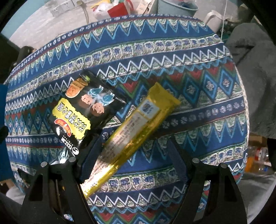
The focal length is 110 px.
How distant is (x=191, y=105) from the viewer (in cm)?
13.9

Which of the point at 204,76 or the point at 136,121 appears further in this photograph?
the point at 204,76

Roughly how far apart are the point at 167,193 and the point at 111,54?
236 mm

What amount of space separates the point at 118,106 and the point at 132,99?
23 mm

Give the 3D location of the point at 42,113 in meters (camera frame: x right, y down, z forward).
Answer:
(-0.180, 0.005, 0.153)

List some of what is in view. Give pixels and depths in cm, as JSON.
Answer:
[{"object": "patterned tablecloth", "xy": [189, 72], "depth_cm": 14.3}, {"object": "long yellow snack pack", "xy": [131, 134], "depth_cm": 11.3}, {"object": "black snack bag", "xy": [81, 110], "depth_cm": 12.4}]

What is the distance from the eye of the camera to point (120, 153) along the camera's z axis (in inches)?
4.30

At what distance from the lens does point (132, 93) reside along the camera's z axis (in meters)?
0.152

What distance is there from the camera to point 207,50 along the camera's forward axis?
0.132 meters

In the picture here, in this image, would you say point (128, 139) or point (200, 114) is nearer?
point (128, 139)

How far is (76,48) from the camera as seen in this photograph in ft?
0.502

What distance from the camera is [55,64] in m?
0.157

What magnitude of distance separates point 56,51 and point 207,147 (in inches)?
12.92

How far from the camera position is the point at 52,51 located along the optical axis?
0.151 m

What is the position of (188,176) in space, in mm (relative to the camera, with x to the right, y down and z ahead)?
(39, 46, 58)

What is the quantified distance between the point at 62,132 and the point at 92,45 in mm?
149

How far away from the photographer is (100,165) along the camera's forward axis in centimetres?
10.7

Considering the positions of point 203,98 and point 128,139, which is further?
point 203,98
